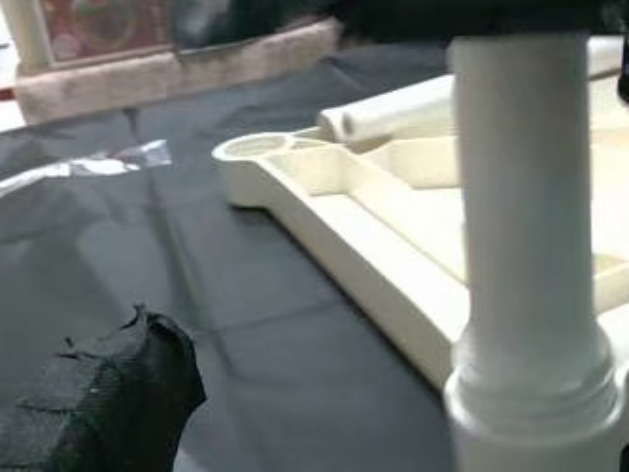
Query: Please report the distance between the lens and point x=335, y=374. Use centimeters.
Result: 33.2 cm
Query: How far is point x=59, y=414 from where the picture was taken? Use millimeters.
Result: 76 mm
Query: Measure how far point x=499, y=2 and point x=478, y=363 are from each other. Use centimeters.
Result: 10.2 cm
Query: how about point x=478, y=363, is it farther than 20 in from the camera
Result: no
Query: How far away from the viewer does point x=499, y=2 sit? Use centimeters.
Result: 13.0 cm
